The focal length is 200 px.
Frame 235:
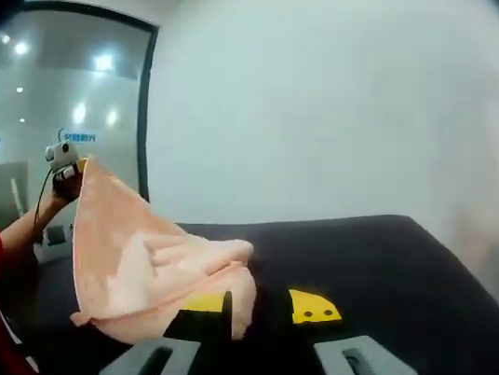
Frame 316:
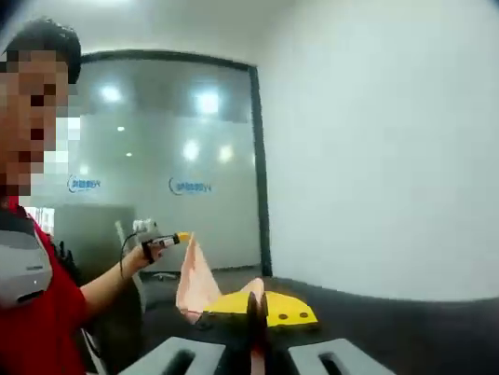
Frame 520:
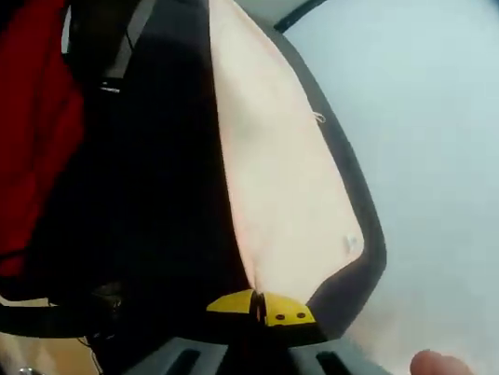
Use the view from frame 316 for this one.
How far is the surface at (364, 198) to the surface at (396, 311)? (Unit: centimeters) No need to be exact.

My estimate is 39cm.

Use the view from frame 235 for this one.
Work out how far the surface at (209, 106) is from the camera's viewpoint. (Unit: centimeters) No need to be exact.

The camera is 81cm from the surface at (209, 106).

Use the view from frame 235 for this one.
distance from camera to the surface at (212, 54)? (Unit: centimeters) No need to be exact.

About 80cm.

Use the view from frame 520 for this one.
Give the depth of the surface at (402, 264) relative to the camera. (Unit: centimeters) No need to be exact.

47cm, roughly.

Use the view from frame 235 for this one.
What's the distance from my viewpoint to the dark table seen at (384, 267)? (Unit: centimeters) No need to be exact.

Looks like 18cm.

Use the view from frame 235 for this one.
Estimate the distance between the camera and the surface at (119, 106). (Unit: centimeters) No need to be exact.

About 97cm from the camera.

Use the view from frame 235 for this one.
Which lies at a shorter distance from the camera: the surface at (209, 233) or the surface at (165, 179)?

I'd say the surface at (209, 233).

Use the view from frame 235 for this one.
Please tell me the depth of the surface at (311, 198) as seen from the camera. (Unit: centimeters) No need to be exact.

Estimated at 60cm.

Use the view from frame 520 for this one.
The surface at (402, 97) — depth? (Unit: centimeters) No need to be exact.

Looks like 48cm.

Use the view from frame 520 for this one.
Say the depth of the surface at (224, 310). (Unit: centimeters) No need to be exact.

Somewhere near 9cm.

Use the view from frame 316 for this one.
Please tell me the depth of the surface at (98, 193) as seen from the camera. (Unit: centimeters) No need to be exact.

It's roughly 85cm from the lens.

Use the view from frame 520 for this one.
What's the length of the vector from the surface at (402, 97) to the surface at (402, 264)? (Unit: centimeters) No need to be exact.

58cm

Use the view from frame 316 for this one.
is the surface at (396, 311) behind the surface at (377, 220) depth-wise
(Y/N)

N

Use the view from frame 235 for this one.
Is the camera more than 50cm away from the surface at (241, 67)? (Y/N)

Y

